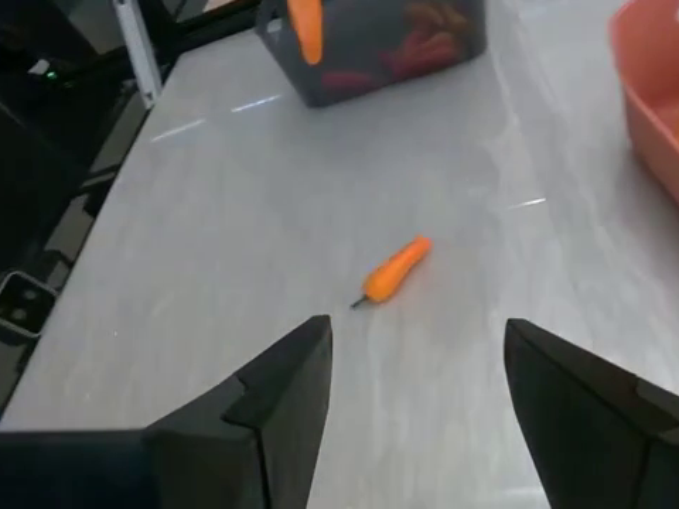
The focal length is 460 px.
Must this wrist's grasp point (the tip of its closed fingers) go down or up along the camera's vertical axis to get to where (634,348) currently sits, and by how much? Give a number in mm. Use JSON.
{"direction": "down", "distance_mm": 26}

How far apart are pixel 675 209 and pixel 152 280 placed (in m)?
0.368

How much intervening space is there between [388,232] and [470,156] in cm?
8.4

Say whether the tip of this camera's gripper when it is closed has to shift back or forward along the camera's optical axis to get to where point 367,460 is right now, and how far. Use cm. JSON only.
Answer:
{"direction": "forward", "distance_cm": 12.2}

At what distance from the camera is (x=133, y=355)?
0.338 metres

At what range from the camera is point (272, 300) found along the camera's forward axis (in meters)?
0.319

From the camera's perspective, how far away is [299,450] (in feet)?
0.259

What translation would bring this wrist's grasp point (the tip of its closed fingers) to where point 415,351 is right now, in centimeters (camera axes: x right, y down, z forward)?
(2.3, 3.5, 14.7)

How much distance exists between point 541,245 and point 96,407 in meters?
0.307

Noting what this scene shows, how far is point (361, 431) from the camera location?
24.0 centimetres

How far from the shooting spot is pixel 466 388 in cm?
23.1

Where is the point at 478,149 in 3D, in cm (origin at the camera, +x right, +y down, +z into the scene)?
(10.2, -7.7, 32.8)

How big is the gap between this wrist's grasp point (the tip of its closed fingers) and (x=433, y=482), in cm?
13.9

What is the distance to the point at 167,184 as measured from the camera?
0.462 meters

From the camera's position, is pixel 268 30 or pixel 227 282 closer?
pixel 227 282

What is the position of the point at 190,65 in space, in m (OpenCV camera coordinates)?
(-0.197, -0.251, 0.629)

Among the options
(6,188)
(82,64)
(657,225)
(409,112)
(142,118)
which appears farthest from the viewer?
(6,188)

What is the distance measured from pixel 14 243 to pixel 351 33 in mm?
2257

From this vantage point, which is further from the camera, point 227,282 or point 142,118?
point 142,118

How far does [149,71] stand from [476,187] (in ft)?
1.583

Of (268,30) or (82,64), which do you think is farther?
(82,64)

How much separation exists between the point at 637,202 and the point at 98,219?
1.511ft

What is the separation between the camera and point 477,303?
0.256 m

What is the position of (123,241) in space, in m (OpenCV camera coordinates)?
(-0.193, -0.012, 0.430)

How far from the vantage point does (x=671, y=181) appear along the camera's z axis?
227 mm

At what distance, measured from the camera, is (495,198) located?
29.6 centimetres

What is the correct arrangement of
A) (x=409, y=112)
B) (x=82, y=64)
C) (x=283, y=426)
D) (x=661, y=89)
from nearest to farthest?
(x=283, y=426)
(x=661, y=89)
(x=409, y=112)
(x=82, y=64)
